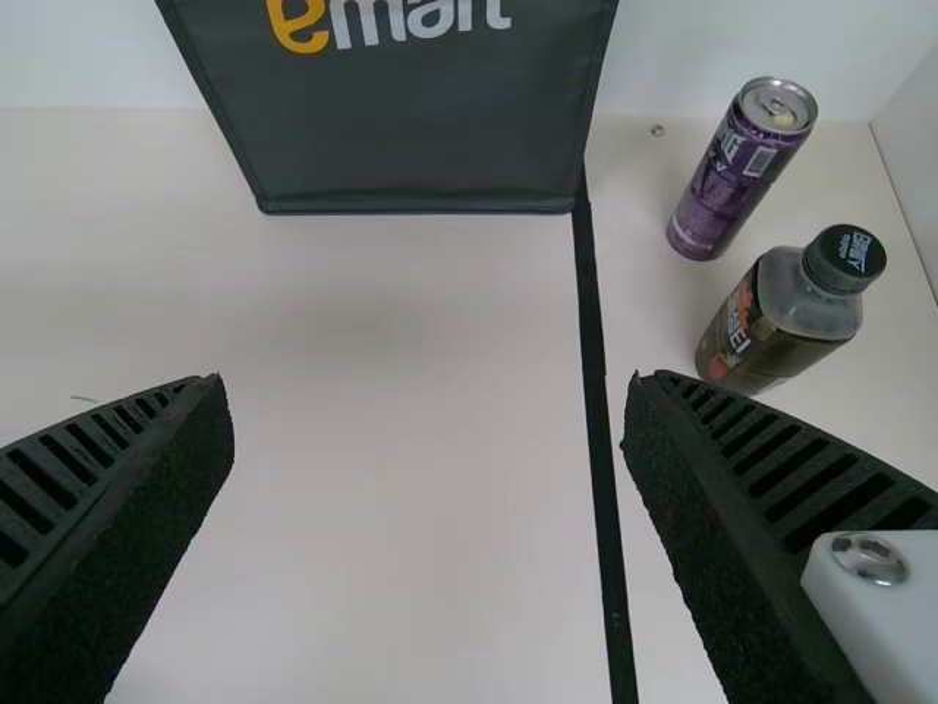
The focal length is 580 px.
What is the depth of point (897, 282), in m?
0.52
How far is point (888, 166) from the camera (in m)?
0.57
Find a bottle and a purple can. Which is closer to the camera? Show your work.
Bottle: at (793, 308), depth ≈ 35.2 cm
Purple can: at (770, 118), depth ≈ 39.1 cm
Compare the depths: 35.2 < 39.1
Closer: bottle
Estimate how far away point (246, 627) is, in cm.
38.7
